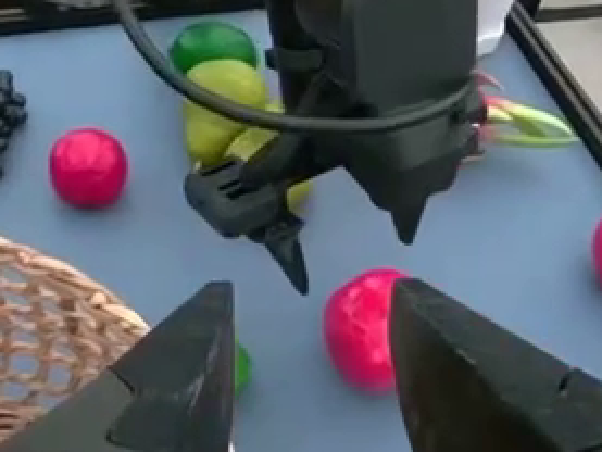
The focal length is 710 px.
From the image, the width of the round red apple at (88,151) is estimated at 6.2 cm.
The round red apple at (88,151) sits 57.9 cm from the camera.
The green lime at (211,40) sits 67.2 cm from the camera.
